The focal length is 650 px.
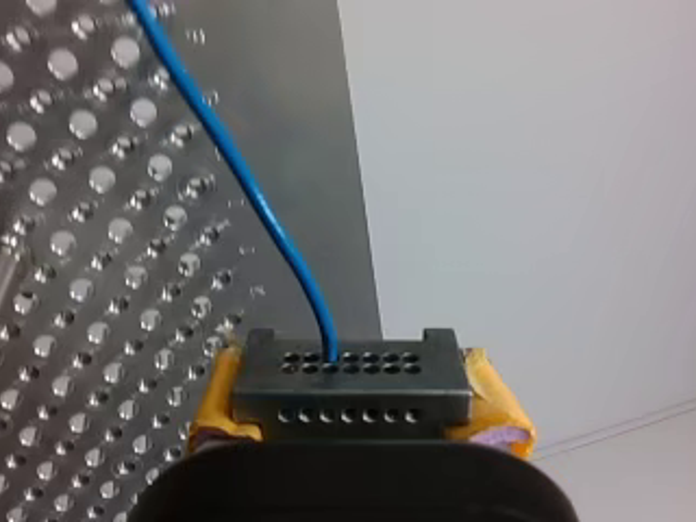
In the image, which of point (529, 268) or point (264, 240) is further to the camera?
point (529, 268)

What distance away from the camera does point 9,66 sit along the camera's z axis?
20.6 centimetres

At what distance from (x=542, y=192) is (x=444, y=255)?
17.4cm

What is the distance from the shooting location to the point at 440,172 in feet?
2.884

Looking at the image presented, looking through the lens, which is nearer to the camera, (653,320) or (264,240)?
(264,240)

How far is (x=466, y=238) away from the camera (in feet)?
3.108

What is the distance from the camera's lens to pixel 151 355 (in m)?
0.264

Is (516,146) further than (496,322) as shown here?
No

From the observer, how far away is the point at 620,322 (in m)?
1.217

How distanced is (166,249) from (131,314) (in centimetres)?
3.1

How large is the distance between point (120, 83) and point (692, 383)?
1.417 m

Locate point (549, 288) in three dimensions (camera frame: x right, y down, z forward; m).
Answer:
(0.340, 0.046, 1.113)

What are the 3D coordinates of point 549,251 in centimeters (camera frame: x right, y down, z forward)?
(31.9, -1.5, 104.4)

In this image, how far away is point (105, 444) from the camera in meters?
0.276

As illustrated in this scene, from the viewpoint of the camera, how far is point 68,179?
0.226 m

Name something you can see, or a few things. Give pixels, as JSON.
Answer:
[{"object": "black connector block", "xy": [355, 377]}]

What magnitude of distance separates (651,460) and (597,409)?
0.443 ft

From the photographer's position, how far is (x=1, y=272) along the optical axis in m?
0.212
